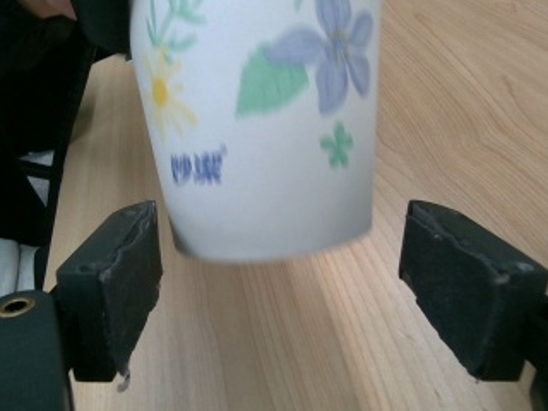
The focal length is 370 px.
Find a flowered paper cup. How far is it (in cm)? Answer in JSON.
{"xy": [257, 69], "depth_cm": 7.4}
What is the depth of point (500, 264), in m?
0.066
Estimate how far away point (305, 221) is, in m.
0.083
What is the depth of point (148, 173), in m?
0.301
